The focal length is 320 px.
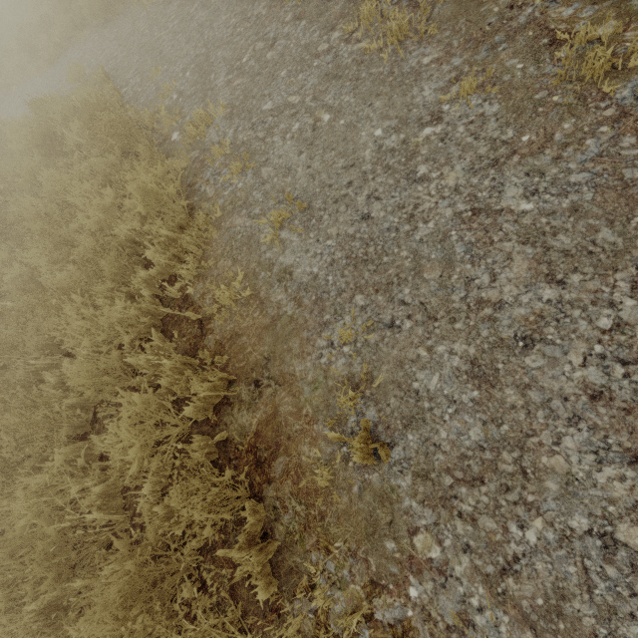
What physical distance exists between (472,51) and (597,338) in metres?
2.64

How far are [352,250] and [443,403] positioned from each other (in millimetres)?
1391

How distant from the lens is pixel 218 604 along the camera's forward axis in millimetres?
2256

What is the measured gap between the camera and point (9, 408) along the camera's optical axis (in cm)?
370

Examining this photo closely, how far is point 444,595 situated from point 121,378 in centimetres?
321

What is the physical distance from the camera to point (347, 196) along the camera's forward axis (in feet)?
9.52

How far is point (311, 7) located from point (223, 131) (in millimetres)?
1997

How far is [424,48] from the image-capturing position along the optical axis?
3.04 m

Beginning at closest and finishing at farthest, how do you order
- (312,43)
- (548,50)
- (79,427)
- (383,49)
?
(548,50)
(383,49)
(79,427)
(312,43)

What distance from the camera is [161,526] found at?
8.05ft

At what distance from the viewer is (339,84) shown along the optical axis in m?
3.46

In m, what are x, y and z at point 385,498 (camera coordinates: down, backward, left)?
(1.12, -1.98, -0.41)

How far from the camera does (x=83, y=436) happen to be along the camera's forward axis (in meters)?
3.58

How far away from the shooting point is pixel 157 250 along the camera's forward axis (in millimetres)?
3658

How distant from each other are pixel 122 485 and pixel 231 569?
1465mm

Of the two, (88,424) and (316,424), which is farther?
(88,424)

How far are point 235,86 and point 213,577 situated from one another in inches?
222

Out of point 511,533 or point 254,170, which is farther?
point 254,170

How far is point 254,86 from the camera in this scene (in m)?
4.26

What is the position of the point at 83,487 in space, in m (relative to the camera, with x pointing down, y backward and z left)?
(1.65, -3.12, 2.30)

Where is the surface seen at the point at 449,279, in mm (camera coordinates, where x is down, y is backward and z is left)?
(-275, -2230, -910)

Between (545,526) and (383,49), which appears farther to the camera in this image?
(383,49)

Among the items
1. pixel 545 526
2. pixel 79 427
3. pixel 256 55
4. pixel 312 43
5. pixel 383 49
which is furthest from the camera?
pixel 256 55
